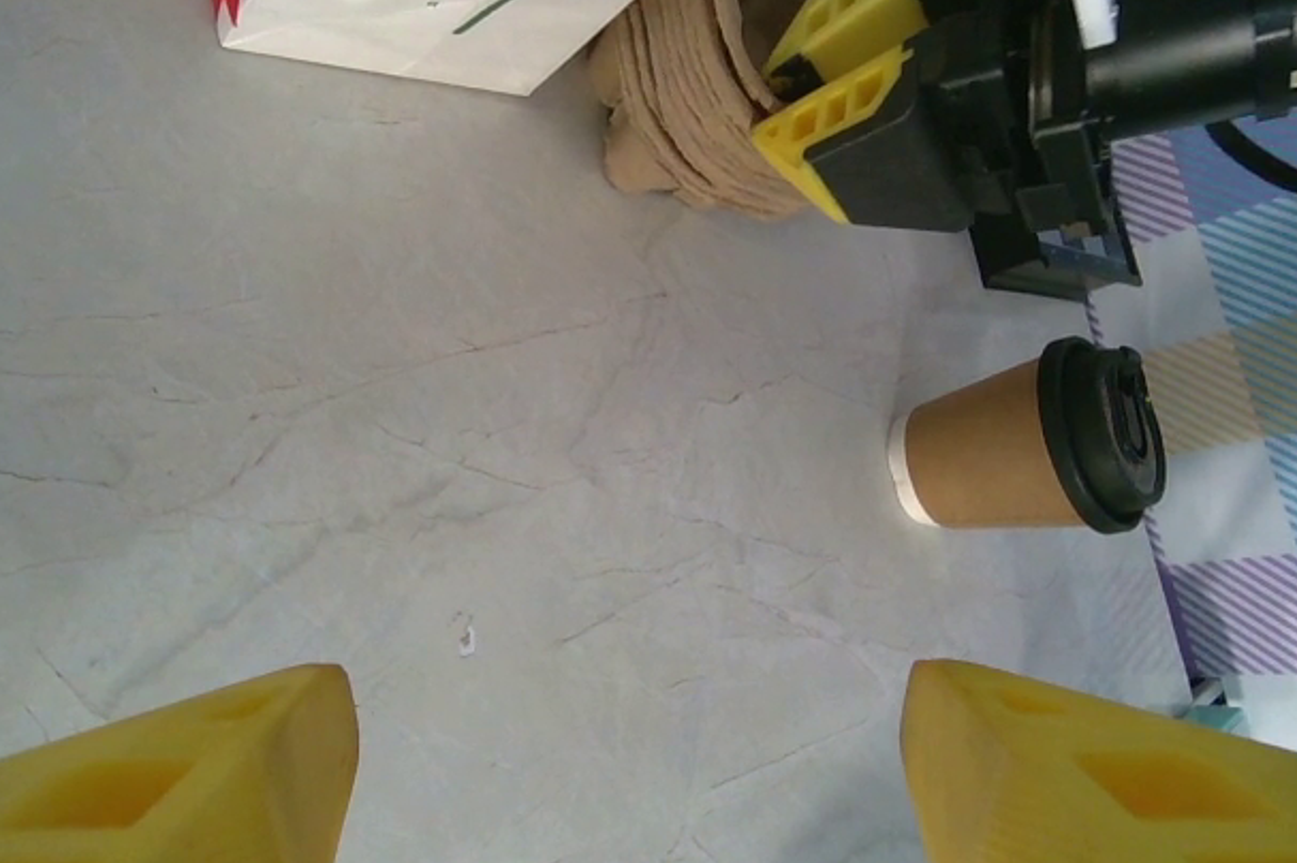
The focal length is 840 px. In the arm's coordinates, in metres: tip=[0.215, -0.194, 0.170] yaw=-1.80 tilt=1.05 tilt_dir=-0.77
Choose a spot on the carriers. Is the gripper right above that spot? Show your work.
Carriers: pixel (686, 88)
Going straight down, the gripper lands at: (198, 718)
Error right in the picture ~ 0.094 m
Error up in the picture ~ 0.190 m
Picture right, in the arm's axes = (cos(yaw), sin(yaw)) = (cos(-1.80), sin(-1.80)) = (-0.227, -0.974)
Picture up, in the arm's axes = (-sin(yaw), cos(yaw)) = (0.974, -0.227)
Move = error right * picture right + error up * picture up = 0.094 * (-0.227, -0.974) + 0.190 * (0.974, -0.227) = (0.164, -0.135) m
Goal = tip + move = (0.215, -0.194) + (0.164, -0.135) = (0.379, -0.329) m
Distance to move = sqrt(0.164**2 + (-0.135)**2) = 0.212 m
Lined up (within 0.02 m)? 0.212 >= 0.02, so no
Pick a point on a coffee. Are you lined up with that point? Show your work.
Coffee: pixel (1028, 441)
Going straight down, the gripper lands at: (198, 718)
Error right in the picture ~ 0.290 m
Error up in the picture ~ 0.109 m
Picture right, in the arm's axes = (cos(yaw), sin(yaw)) = (cos(-1.80), sin(-1.80)) = (-0.227, -0.974)
Picture up, in the arm's axes = (-sin(yaw), cos(yaw)) = (0.974, -0.227)
Move = error right * picture right + error up * picture up = 0.290 * (-0.227, -0.974) + 0.109 * (0.974, -0.227) = (0.040, -0.307) m
Goal = tip + move = (0.215, -0.194) + (0.040, -0.307) = (0.255, -0.501) m
Distance to move = sqrt(0.040**2 + (-0.307)**2) = 0.310 m
Lined up (within 0.02 m)? 0.310 >= 0.02, so no
